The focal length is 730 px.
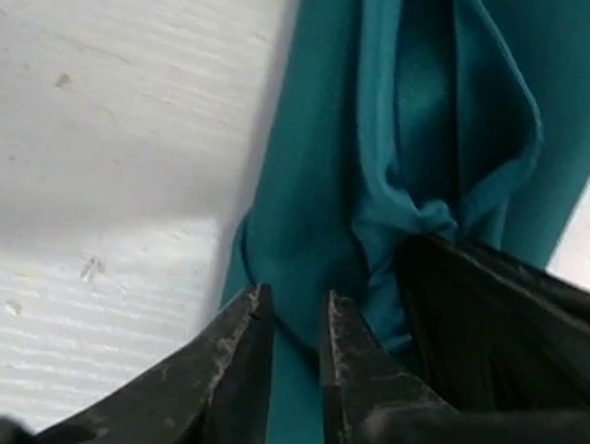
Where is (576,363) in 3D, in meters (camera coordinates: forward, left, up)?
(0.124, -0.049, -0.024)

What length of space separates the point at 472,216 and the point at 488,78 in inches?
1.25

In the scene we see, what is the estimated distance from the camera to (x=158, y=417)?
83 millimetres

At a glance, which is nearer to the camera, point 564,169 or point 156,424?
point 156,424

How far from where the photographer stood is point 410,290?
17.2 cm

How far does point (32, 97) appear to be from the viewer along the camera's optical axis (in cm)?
14.7

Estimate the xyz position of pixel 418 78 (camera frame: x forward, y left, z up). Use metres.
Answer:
(0.154, -0.026, 0.030)

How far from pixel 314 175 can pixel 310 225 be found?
0.042 feet

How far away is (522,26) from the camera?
0.496ft

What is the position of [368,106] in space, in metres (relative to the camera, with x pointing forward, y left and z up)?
(0.147, -0.015, 0.023)

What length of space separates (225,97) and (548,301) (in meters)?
0.079

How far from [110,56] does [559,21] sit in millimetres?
93

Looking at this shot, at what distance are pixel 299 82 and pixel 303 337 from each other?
61mm

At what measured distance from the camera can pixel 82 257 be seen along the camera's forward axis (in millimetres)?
167

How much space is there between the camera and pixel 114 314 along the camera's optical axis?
0.582 feet

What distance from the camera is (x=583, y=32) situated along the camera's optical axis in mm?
154

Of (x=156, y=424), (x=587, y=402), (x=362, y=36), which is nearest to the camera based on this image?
(x=156, y=424)

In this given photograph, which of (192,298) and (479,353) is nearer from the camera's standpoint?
(479,353)

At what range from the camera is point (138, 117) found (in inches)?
6.09

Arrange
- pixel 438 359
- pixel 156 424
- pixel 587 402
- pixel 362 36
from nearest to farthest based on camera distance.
pixel 156 424
pixel 587 402
pixel 362 36
pixel 438 359

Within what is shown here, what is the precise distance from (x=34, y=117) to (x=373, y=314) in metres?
0.089

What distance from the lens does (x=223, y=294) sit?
0.597 ft
